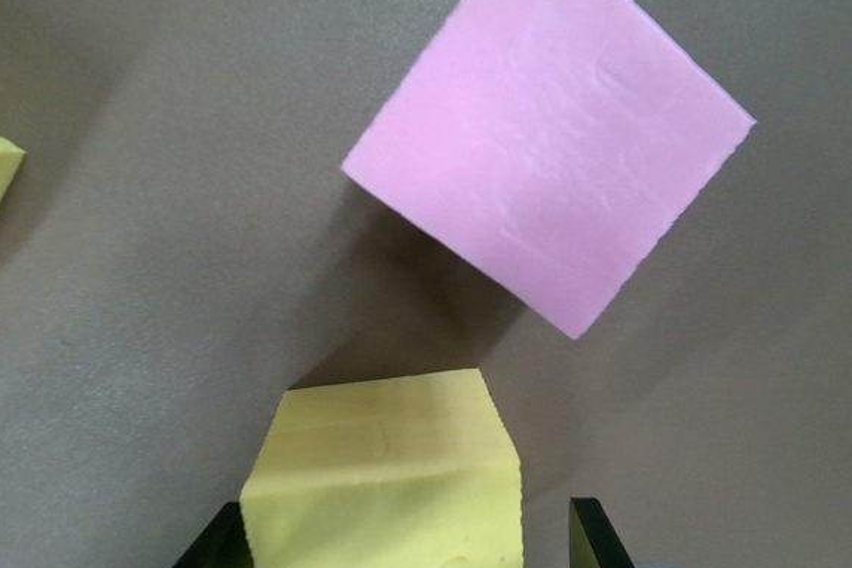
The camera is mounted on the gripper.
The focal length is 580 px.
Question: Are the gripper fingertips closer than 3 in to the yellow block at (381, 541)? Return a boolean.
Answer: True

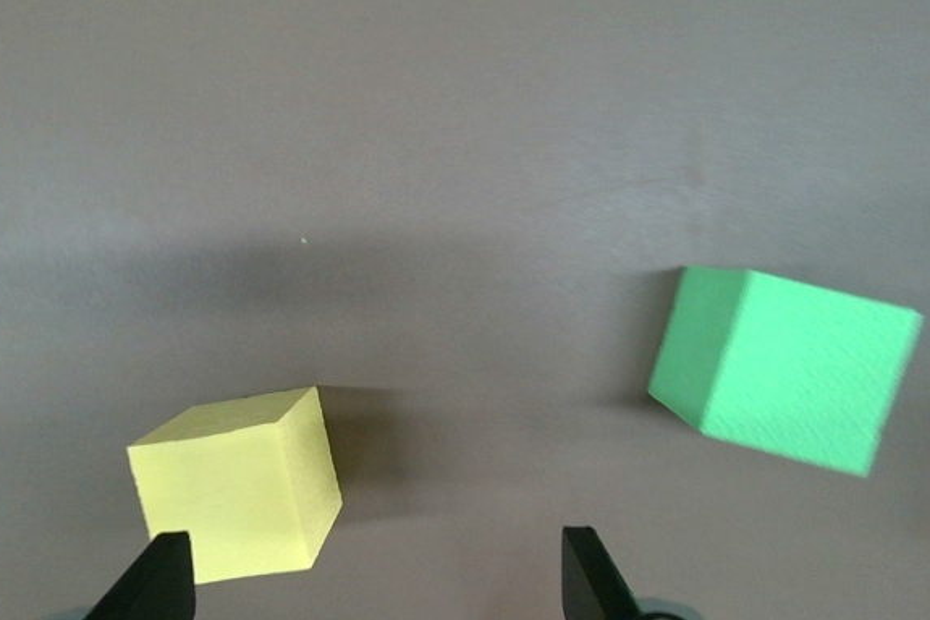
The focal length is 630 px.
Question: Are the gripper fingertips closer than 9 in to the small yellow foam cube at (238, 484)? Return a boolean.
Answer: True

